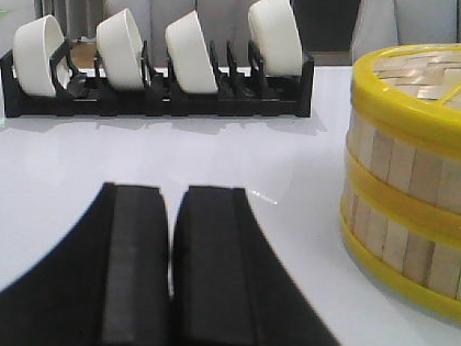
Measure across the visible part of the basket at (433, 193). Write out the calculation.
True span ≈ 20.0 cm
Edge pixels: (431, 45), (431, 309)
Span in pixels = 309 − 45 = 264 px
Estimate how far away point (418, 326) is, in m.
0.363
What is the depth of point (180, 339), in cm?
7.6
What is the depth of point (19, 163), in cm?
58.9
